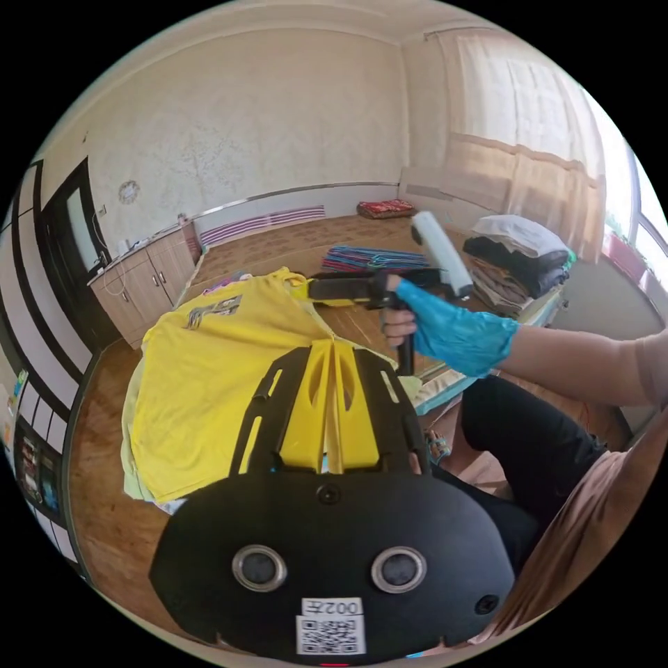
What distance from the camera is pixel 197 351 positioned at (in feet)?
1.588

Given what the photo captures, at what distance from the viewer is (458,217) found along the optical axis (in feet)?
5.001

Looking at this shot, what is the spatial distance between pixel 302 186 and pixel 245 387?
7.274 feet

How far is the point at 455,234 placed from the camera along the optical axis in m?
1.415

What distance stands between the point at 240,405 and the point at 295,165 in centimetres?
230.2

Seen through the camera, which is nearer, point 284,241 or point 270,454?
point 270,454

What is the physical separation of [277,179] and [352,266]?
1674 millimetres

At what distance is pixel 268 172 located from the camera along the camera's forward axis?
150.8 cm

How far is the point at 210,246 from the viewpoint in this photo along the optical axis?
1.690 metres

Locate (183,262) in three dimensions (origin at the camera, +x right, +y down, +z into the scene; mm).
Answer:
(-1374, -675, 1352)

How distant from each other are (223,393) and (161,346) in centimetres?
31.2

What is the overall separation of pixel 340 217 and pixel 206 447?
2.380 meters

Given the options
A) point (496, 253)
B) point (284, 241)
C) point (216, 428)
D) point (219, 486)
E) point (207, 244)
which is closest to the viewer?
point (219, 486)

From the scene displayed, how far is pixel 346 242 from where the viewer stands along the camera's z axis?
1271 millimetres

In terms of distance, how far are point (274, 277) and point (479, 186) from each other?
2026 millimetres

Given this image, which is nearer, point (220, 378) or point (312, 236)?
point (220, 378)

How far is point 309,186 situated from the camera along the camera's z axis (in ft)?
5.795

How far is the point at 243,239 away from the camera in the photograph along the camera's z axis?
5.626 ft

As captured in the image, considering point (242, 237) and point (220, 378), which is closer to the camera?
point (220, 378)

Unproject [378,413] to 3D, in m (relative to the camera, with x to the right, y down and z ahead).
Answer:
(0.017, 0.031, 0.076)

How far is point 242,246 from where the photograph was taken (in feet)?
4.973

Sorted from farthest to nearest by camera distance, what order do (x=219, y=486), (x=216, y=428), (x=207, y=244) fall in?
(x=207, y=244) > (x=216, y=428) > (x=219, y=486)

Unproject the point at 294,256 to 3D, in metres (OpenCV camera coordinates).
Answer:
(-0.262, -0.502, 1.127)
